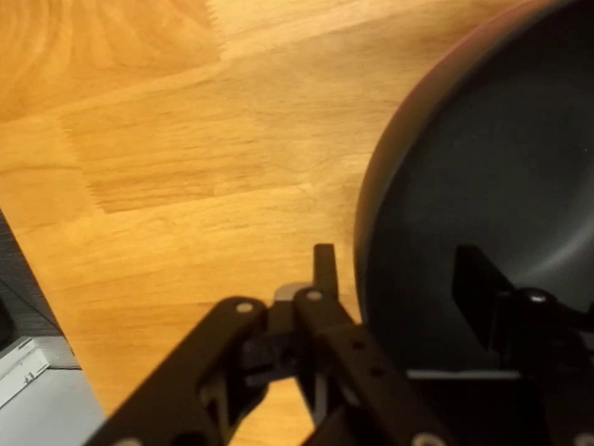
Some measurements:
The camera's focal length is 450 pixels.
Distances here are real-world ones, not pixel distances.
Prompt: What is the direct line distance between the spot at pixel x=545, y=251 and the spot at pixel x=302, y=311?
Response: approximately 6.3 inches

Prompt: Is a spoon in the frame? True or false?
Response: false

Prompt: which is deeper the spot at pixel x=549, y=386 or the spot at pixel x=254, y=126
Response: the spot at pixel x=254, y=126

